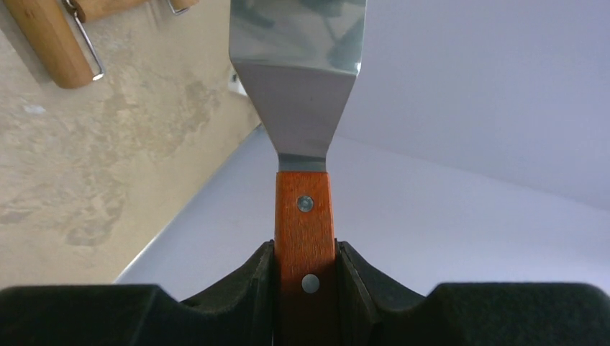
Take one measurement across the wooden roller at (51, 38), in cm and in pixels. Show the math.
True span ≈ 3.1 cm
Edges: (34, 49), (69, 27)
Span in the image = sqrt((69 - 34)^2 + (49 - 27)^2) = 41 px
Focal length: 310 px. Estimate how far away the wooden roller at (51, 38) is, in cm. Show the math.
Depth = focal length * true span / span in the image = 310 * 3.1 / 41 = 23.4 cm
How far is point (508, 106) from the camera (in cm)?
58.7
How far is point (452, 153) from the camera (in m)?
0.694
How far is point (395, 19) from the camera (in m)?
0.568
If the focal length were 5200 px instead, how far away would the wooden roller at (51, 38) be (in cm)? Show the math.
Depth = focal length * true span / span in the image = 5200 * 3.1 / 41 = 393.2 cm
